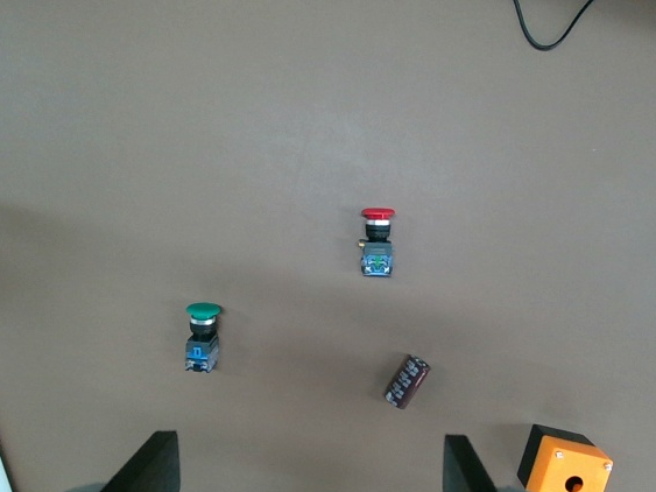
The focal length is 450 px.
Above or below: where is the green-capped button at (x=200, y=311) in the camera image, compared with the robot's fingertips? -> Above
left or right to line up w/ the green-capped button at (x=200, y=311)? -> Left
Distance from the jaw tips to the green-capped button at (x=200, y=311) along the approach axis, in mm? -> 365 mm
